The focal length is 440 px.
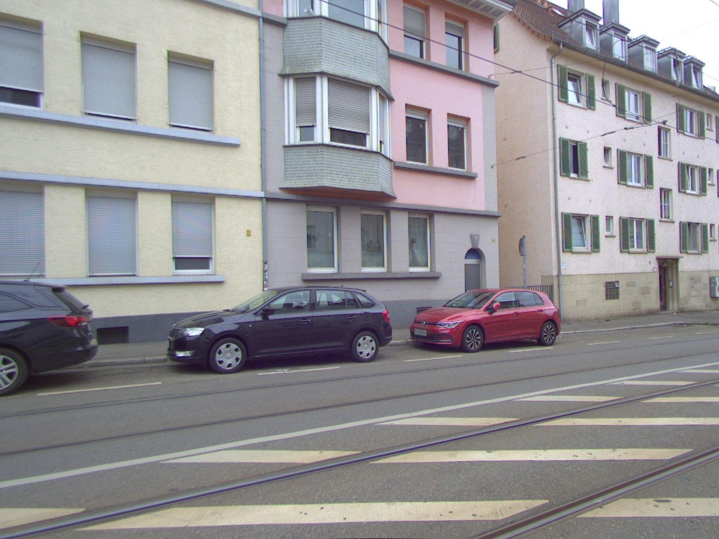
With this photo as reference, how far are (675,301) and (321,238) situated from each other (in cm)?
1906

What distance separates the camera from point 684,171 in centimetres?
2241

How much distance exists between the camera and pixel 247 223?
37.6 ft

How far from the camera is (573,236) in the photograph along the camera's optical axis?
18197 millimetres

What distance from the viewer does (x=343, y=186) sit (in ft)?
42.0

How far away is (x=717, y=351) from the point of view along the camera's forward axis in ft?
29.6

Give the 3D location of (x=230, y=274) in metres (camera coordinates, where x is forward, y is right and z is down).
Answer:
(11.25, -3.22, 0.12)

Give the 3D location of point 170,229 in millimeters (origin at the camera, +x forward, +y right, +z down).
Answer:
(10848, -4522, -918)

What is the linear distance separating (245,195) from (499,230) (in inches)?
477

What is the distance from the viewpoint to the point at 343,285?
42.6ft

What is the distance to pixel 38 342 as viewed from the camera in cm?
617

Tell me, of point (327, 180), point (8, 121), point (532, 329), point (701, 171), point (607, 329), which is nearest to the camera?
point (8, 121)

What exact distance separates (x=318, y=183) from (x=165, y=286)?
4.66m

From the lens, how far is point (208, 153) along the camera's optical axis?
11.1m

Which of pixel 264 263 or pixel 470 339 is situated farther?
pixel 264 263

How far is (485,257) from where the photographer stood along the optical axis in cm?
1545

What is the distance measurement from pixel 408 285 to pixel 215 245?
590 centimetres

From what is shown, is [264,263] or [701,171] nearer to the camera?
[264,263]

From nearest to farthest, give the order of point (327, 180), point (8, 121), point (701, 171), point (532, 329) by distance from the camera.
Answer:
point (8, 121) < point (532, 329) < point (327, 180) < point (701, 171)

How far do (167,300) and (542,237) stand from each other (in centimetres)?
1375

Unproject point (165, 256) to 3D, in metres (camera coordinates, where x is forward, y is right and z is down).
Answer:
(10.55, -4.52, -0.30)

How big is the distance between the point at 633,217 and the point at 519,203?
6719 millimetres

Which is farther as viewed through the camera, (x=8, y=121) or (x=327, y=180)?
(x=327, y=180)
